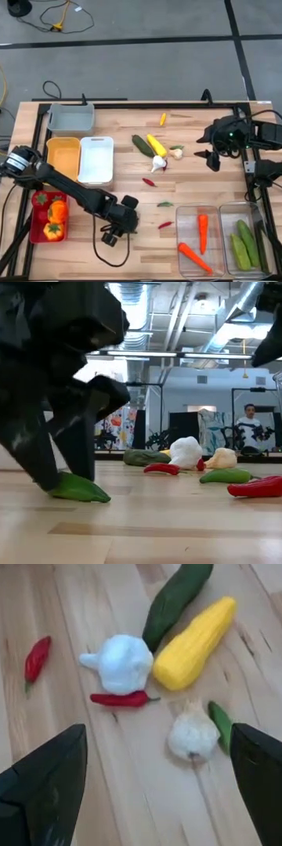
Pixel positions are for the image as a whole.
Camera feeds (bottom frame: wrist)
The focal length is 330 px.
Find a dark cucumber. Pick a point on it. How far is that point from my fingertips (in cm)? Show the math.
Where the fingertips would meet: pixel (161, 740), depth ≈ 10.9 cm
Dark cucumber: pixel (177, 591), depth ≈ 34.2 cm
Ahead = object depth − fingertip depth = 34.2 − 10.9 = 23.3 cm
Right of the fingertips ≈ 4.0 cm
Down from the fingertips ≈ -11.6 cm
Total distance = √(ahead² + right² + down²) = √(23.3² + 4.0² + (-11.6)²) = 26.3 cm
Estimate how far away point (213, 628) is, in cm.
31.8
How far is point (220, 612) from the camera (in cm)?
32.9
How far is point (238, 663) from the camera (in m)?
0.336
